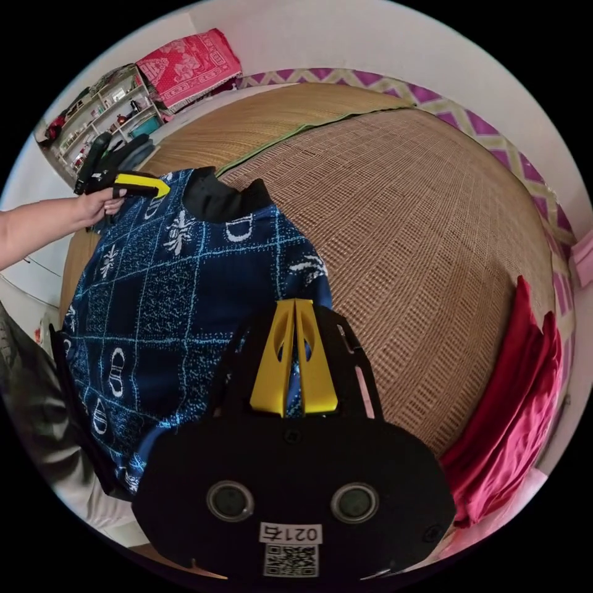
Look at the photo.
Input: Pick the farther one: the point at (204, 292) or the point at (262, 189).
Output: The point at (262, 189)
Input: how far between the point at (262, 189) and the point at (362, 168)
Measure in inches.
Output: 7.0 in
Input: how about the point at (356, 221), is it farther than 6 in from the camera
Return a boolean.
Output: True
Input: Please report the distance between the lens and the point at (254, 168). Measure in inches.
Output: 9.8 in
